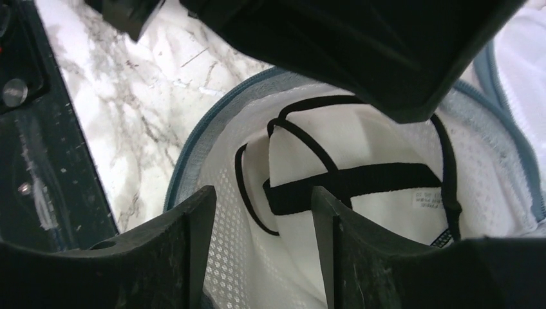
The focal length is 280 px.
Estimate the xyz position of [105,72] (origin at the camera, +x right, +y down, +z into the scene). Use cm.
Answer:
(-16.9, -8.4, 27.6)

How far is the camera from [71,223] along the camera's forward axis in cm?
27.1

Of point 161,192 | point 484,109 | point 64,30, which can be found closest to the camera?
point 484,109

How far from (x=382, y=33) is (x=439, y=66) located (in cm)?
1.8

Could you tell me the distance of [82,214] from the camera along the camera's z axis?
26.9 centimetres

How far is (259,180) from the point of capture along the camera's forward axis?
0.229 metres

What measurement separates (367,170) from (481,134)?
0.086m

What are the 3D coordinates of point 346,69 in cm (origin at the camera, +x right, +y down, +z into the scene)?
(2.1, -2.6, 8.3)

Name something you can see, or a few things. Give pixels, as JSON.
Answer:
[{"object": "bra", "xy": [348, 183]}]

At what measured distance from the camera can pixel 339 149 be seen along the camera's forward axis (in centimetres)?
19.2

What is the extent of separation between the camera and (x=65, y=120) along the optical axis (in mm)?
281

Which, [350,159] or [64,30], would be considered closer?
[350,159]

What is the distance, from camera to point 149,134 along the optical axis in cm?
26.2

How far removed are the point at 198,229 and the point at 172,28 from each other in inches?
8.87

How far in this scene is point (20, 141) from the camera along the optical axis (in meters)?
0.288

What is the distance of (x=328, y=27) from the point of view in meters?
0.069

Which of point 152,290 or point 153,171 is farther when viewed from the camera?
point 153,171

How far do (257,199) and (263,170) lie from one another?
0.077 feet
